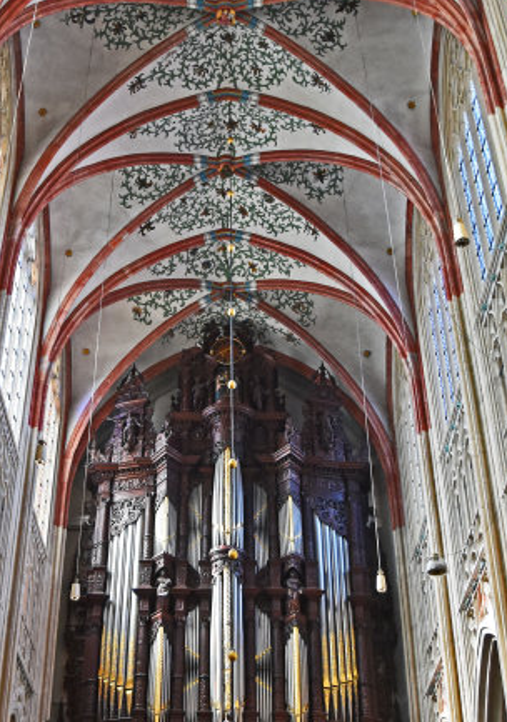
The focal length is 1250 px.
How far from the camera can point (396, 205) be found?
2332 cm

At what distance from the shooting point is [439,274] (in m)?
20.9

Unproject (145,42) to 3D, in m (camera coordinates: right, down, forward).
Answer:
(-1.80, -5.34, 20.55)

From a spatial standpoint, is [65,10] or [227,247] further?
[227,247]

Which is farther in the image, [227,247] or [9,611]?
[227,247]

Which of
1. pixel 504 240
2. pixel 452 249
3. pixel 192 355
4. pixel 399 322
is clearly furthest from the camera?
pixel 192 355

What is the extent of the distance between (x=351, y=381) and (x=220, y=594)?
19.6ft

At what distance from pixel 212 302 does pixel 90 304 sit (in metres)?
3.48

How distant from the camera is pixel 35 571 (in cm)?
2311

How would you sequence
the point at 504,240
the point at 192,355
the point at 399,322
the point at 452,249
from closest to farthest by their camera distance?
the point at 504,240
the point at 452,249
the point at 399,322
the point at 192,355

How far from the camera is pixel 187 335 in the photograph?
28.6m

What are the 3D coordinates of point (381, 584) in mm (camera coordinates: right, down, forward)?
(2258, 3976, 22788)

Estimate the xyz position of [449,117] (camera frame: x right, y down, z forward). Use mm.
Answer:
(3050, -3804, 19508)

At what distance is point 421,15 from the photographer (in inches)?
780

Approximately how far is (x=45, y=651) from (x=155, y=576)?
2601mm

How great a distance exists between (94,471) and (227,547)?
387 centimetres

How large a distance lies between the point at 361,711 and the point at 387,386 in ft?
23.1

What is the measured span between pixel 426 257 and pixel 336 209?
249 centimetres

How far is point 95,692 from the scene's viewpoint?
2355cm

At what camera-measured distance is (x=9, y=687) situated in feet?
62.8

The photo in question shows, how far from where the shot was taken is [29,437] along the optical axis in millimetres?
21827

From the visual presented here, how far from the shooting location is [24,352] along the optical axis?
882 inches
